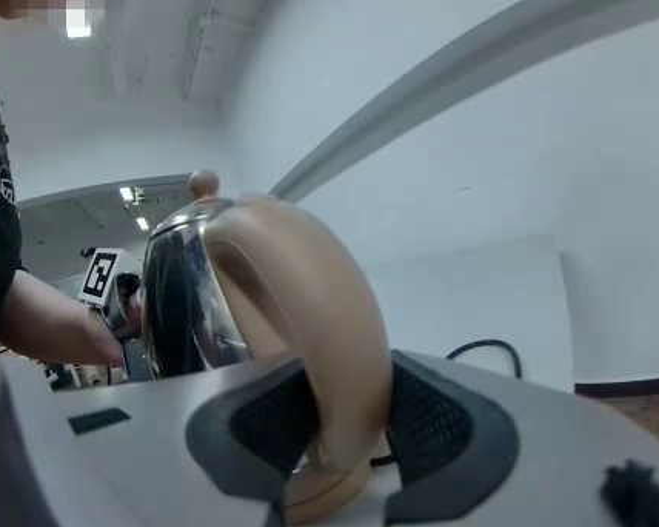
the point at [182, 80] depth beyond the point at [294, 151]	0.65 meters
estimated 3D distance, the point at [182, 43] to the point at [182, 80]	0.53 meters
the point at [322, 39] distance to camera	0.91 meters
